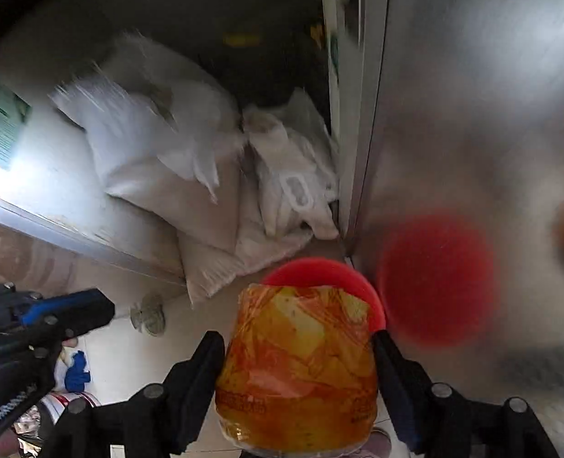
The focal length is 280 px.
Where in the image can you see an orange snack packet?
(296,372)

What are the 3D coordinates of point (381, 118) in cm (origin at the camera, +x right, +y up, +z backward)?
(6.7, 7.8, -17.4)

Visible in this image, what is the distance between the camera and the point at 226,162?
36.2cm

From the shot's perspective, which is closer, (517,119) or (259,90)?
(517,119)

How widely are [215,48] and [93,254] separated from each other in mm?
314

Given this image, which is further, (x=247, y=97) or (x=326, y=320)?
(x=247, y=97)

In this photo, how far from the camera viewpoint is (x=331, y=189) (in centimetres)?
45.1

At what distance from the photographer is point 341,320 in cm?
8.8

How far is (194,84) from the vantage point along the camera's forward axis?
28.8 cm

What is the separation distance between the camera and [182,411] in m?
0.061

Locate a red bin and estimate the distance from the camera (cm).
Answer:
(323, 272), 44.2 cm

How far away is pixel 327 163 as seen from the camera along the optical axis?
1.178ft

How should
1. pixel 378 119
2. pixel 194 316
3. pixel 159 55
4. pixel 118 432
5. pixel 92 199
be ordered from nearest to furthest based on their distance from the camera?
1. pixel 118 432
2. pixel 378 119
3. pixel 159 55
4. pixel 92 199
5. pixel 194 316

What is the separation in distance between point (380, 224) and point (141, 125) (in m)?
0.286

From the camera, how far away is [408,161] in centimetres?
16.4

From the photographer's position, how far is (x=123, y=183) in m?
0.321

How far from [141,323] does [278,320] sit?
2.560ft

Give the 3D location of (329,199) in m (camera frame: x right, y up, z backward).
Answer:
(0.079, 0.051, -0.465)

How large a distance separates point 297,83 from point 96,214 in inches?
13.35
